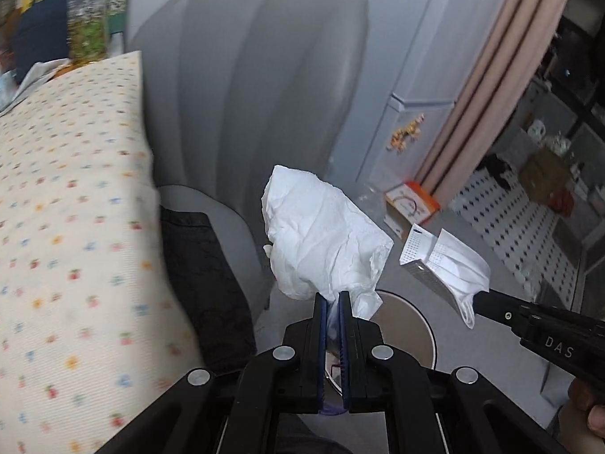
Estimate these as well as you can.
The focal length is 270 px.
If you sort the crumpled white tissue and the mask by x ascending, which is at index 0, the mask or the crumpled white tissue?
The crumpled white tissue

Is a rightward sweep from the image centre the one that risks meeting the mask?
Yes

Rebuilding this photo as paper cutout layers, should the mask be placed behind the crumpled white tissue?
Yes

Does the crumpled white tissue fail to be farther from the lens than the mask?
Yes

